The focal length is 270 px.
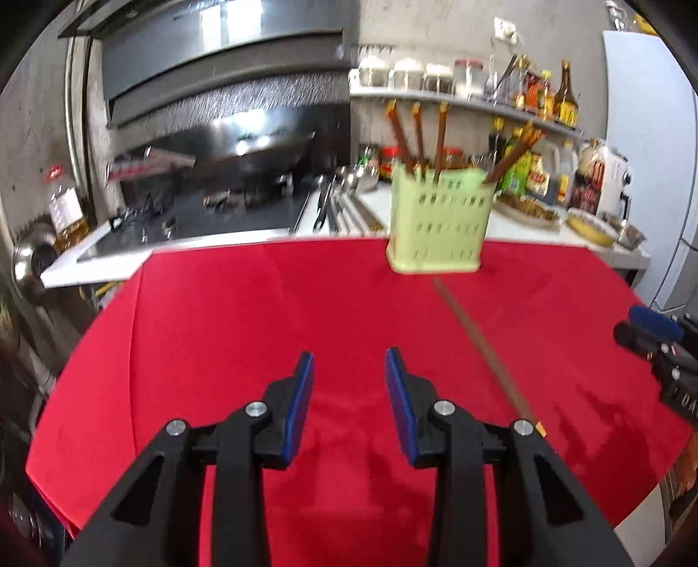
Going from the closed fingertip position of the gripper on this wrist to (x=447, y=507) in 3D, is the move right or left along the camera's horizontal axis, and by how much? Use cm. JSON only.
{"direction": "right", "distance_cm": 2.2}

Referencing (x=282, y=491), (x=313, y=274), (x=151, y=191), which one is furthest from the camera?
(x=151, y=191)

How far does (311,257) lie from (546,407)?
0.366m

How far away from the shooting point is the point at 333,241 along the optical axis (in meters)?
0.445

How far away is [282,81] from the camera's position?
60.5 centimetres

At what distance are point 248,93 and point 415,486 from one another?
3.146 ft

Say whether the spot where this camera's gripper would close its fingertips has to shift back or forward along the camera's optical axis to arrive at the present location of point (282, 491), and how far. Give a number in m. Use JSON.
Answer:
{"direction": "forward", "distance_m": 0.022}

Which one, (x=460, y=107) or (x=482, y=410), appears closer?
(x=482, y=410)

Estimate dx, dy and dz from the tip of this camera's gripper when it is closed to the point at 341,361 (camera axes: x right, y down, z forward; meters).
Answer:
(-0.006, 0.030, 0.122)

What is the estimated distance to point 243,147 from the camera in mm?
665

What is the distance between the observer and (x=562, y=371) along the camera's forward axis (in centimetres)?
21.8

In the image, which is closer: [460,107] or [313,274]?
[313,274]

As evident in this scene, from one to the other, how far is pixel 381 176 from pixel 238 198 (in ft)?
1.381

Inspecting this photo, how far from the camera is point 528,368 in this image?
0.751 feet

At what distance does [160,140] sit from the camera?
0.665m

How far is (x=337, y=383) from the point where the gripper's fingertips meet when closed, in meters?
0.112

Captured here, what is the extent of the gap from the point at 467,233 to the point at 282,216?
369 millimetres

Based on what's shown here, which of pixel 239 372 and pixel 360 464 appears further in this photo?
pixel 239 372

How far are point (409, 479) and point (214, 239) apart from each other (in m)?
0.497

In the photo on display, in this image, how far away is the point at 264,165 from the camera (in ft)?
1.633

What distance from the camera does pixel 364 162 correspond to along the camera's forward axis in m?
0.725

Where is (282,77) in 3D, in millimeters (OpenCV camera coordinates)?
(-199, -649, 597)

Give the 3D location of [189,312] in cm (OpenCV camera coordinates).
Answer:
(-20.8, 2.5, 30.8)

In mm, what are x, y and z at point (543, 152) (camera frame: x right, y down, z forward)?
(664, -479, 639)

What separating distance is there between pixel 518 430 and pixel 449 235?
0.318m

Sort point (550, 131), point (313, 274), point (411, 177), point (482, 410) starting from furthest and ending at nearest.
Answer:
point (550, 131), point (313, 274), point (411, 177), point (482, 410)

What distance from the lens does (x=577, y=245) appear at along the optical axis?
1.503 ft
